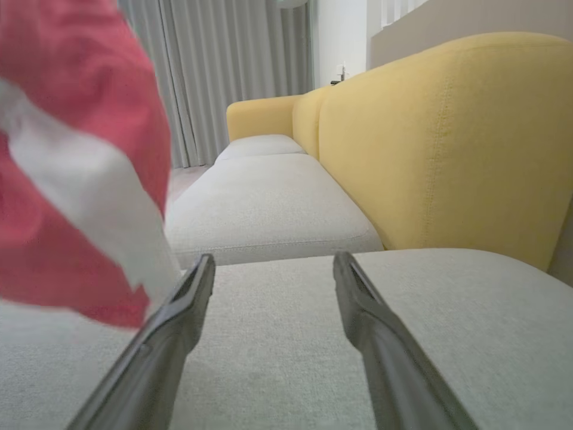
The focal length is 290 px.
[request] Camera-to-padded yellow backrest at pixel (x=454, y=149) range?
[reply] About 52.3cm.
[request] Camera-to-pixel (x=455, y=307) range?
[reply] About 30.5cm.
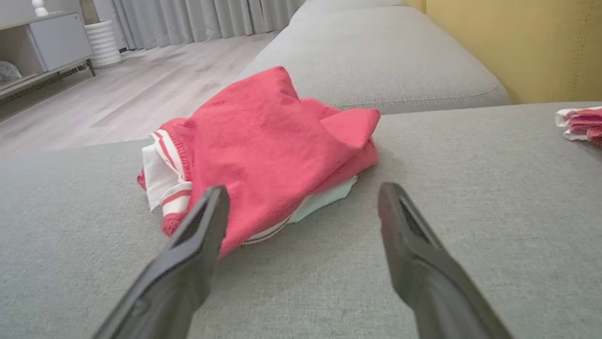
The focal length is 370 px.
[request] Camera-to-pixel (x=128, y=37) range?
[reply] About 379.8cm.
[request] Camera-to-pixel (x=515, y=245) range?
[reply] About 23.2cm.
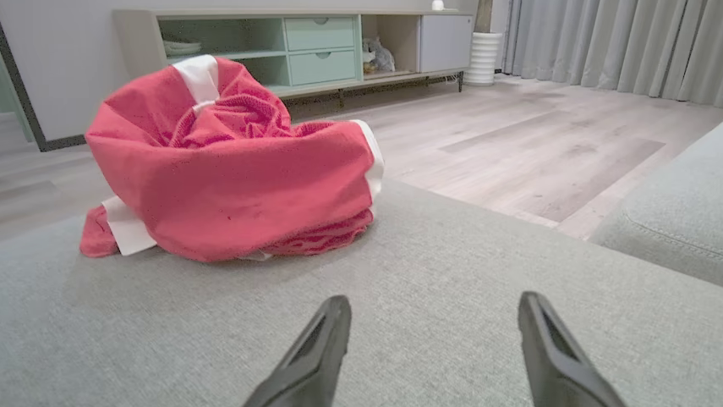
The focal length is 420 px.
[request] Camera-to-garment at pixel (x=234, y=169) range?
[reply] About 29.9cm.
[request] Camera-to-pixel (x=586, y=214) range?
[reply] About 121.9cm.
